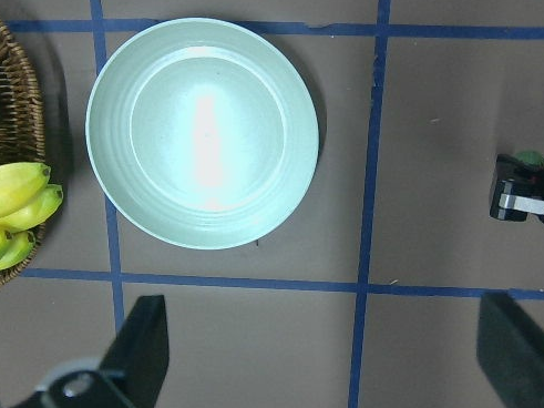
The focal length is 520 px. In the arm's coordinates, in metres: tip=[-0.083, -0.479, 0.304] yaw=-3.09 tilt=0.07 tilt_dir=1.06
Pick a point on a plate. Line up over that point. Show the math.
Plate: pixel (203, 123)
Spot straight below the gripper: (319, 134)
Gap right in the picture: about -0.101 m
Gap up in the picture: about 0.007 m
Picture right, in the arm's axes = (cos(yaw), sin(yaw)) = (cos(-3.09), sin(-3.09)) = (-0.999, -0.052)
Picture up, in the arm's axes = (-sin(yaw), cos(yaw)) = (0.052, -0.999)
Move = gap right * picture right + gap up * picture up = -0.101 * (-0.999, -0.052) + 0.007 * (0.052, -0.999) = (0.101, -0.002) m
Target = tip + move = (-0.083, -0.479) + (0.101, -0.002) = (0.018, -0.481) m
Length of the move = sqrt(0.101^2 + (-0.002)^2) = 0.101 m
Lined up before the move (within 0.02 m)? 0.101 >= 0.02, so no
